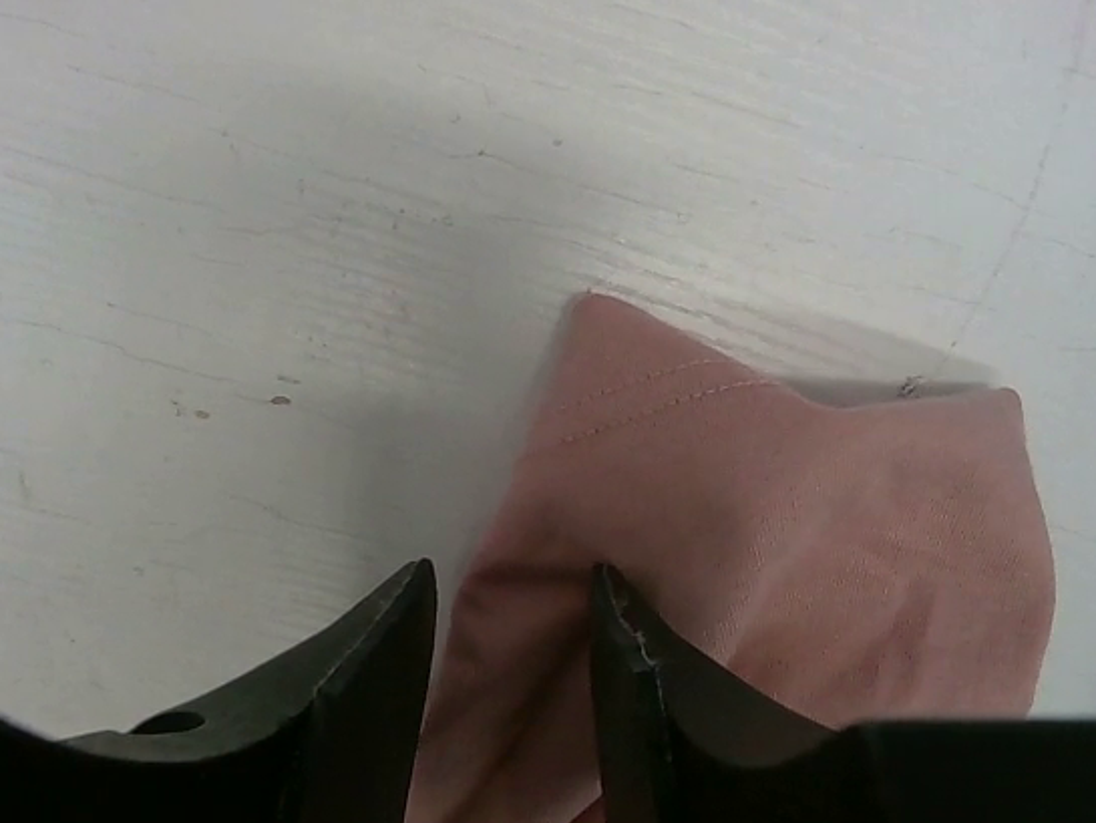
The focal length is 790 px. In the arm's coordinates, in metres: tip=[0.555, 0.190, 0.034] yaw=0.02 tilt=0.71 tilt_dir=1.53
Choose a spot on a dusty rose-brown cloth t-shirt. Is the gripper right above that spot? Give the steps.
Dusty rose-brown cloth t-shirt: pixel (853, 558)
Where the gripper would land: (510, 579)
Gap right in the picture ≈ 0.064 m
Gap up in the picture ≈ 0.006 m
Picture right, in the arm's axes = (cos(yaw), sin(yaw)) = (cos(0.02), sin(0.02)) = (1.000, 0.020)
Picture up, in the arm's axes = (-sin(yaw), cos(yaw)) = (-0.020, 1.000)
Move = gap right × picture right + gap up × picture up = 0.064 × (1.000, 0.020) + 0.006 × (-0.020, 1.000) = (0.064, 0.007) m
New position = tip + move = (0.555, 0.190) + (0.064, 0.007) = (0.619, 0.197) m
Length of the move = √(0.064² + 0.007²) = 0.064 m
Lined up (within 0.02 m)? 0.064 ≥ 0.02, so no
